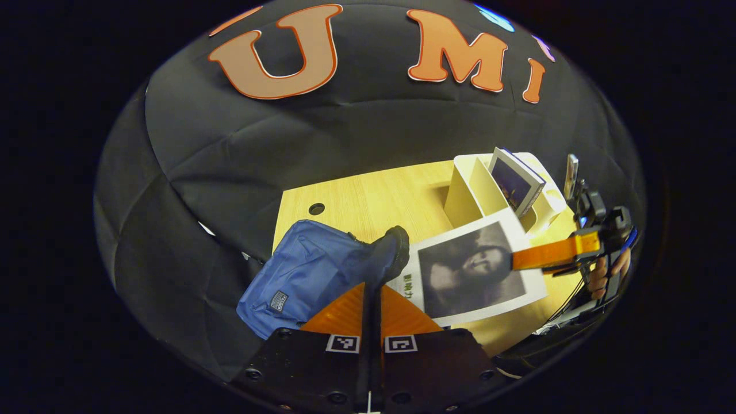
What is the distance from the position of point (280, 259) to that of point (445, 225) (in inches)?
18.41

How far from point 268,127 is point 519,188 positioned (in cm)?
69.5

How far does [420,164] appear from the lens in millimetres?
737

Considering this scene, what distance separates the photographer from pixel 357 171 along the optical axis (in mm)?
697

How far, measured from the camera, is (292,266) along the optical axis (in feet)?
1.174

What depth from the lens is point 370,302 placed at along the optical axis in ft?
0.365

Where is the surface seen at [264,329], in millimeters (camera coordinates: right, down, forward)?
(-200, 262, 244)

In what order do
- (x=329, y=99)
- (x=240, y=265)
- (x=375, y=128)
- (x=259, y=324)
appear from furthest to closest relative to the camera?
(x=240, y=265), (x=375, y=128), (x=329, y=99), (x=259, y=324)

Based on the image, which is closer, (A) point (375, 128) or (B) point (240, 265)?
(A) point (375, 128)

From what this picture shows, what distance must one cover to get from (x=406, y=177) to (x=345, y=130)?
0.314m

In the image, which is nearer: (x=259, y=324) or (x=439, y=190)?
(x=259, y=324)

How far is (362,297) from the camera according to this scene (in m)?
0.116

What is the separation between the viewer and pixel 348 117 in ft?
1.547

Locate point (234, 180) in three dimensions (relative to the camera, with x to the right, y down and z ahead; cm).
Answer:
(-46.6, -11.9, 51.5)

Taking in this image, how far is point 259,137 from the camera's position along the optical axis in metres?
0.438

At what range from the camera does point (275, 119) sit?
0.411 m

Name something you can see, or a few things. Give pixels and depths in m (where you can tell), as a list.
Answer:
- blue schoolbag [305,273]: 0.350 m
- wooden table [374,198]: 0.634 m
- dark portrait cover [468,270]
- cream bookshelf [471,190]

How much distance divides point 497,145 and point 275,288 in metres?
1.042
